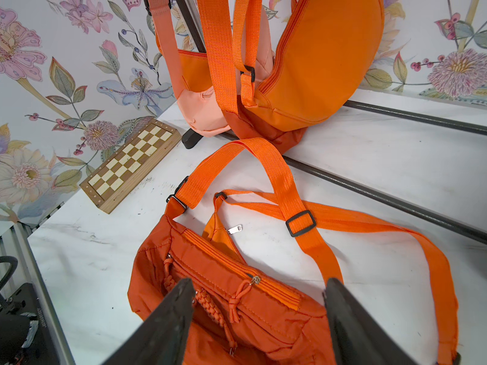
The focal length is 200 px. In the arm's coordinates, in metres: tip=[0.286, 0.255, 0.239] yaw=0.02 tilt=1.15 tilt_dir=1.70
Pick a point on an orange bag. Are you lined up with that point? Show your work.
Orange bag: pixel (259, 323)
Going straight down, the gripper lands at: (297, 326)
Gap right in the picture ≈ -0.047 m
Gap up in the picture ≈ 0.004 m
Picture right, in the arm's axes = (cos(yaw), sin(yaw)) = (cos(0.02), sin(0.02)) = (1.000, 0.020)
Picture up, in the arm's axes = (-sin(yaw), cos(yaw)) = (-0.020, 1.000)
Move = gap right × picture right + gap up × picture up = -0.047 × (1.000, 0.020) + 0.004 × (-0.020, 1.000) = (-0.047, 0.003) m
Target = tip + move = (0.286, 0.255) + (-0.047, 0.003) = (0.239, 0.258) m
Distance to move = √((-0.047)² + 0.003²) = 0.047 m
Lined up (within 0.02 m)? 0.047 ≥ 0.02, so no
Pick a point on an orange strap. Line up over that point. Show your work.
Orange strap: pixel (227, 99)
Going straight down, the gripper lands at: (297, 326)
Gap right in the picture ≈ -0.059 m
Gap up in the picture ≈ 0.242 m
Picture right, in the arm's axes = (cos(yaw), sin(yaw)) = (cos(0.02), sin(0.02)) = (1.000, 0.020)
Picture up, in the arm's axes = (-sin(yaw), cos(yaw)) = (-0.020, 1.000)
Move = gap right × picture right + gap up × picture up = -0.059 × (1.000, 0.020) + 0.242 × (-0.020, 1.000) = (-0.064, 0.241) m
Target = tip + move = (0.286, 0.255) + (-0.064, 0.241) = (0.222, 0.496) m
Distance to move = √((-0.064)² + 0.241²) = 0.249 m
Lined up already (within 0.02 m)? 0.249 ≥ 0.02, so no
